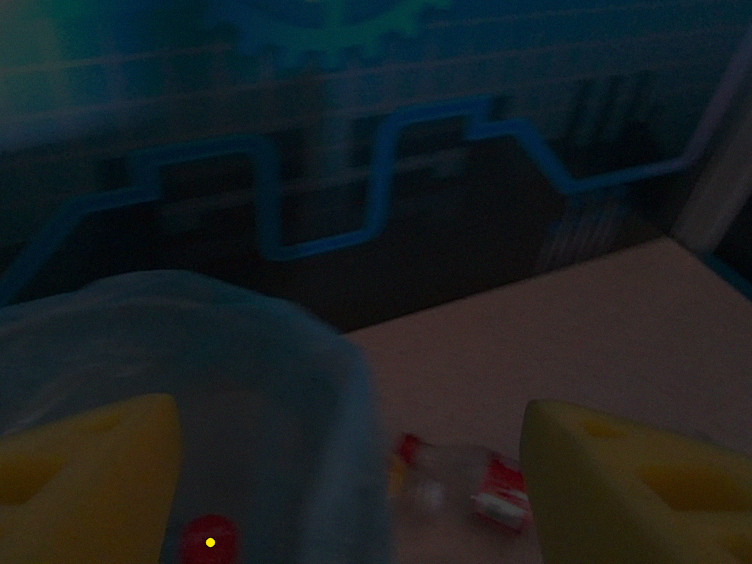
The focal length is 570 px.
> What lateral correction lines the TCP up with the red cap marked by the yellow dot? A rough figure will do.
7 cm left
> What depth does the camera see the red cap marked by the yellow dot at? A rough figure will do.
Approximately 28 cm
